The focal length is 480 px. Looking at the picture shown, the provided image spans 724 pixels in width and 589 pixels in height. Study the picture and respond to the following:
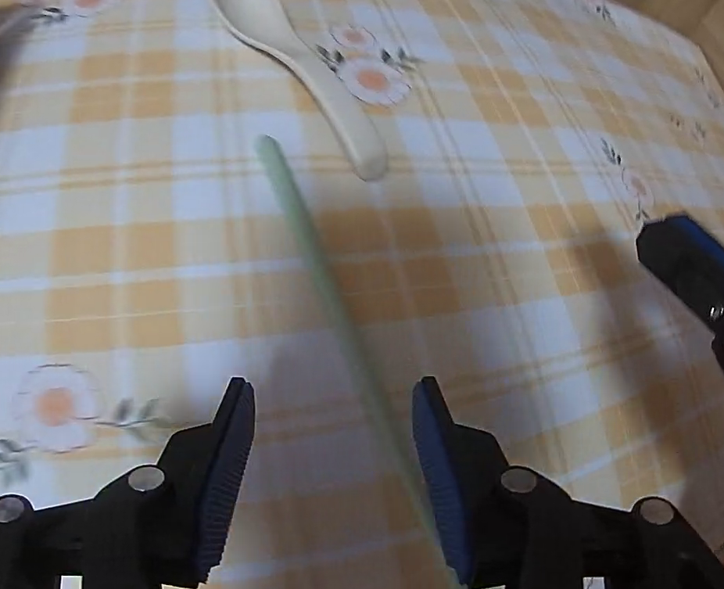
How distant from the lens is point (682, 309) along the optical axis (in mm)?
234

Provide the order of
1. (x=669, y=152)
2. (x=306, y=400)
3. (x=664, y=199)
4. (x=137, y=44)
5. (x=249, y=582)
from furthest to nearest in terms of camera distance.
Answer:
(x=669, y=152)
(x=664, y=199)
(x=137, y=44)
(x=306, y=400)
(x=249, y=582)

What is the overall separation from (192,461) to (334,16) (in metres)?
0.260

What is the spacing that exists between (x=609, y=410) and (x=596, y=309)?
1.94 inches

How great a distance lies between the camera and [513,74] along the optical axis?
0.278 meters

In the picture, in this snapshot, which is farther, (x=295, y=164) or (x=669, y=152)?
(x=669, y=152)

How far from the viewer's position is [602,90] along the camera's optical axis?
31.1 cm

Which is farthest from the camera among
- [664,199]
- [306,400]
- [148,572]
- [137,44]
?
[664,199]

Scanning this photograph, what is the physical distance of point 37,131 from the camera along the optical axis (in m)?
0.167

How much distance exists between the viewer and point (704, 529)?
0.597ft

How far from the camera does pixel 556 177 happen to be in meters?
0.244

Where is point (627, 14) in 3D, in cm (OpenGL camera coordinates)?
(31.0, 31.0, -41.9)

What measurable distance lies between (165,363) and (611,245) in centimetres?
22.4

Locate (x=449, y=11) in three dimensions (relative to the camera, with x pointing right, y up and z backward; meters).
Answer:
(0.065, 0.198, -0.293)

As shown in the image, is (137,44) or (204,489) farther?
(137,44)

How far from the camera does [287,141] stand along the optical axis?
201 millimetres

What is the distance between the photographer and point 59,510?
0.069 meters

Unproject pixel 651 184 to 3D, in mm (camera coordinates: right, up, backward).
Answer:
(197, 71, -276)

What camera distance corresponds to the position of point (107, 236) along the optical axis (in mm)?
160

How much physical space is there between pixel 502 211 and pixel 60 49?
0.240 metres

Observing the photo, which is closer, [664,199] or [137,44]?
[137,44]

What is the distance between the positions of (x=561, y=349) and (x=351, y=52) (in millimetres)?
187

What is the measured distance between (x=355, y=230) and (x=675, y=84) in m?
0.427
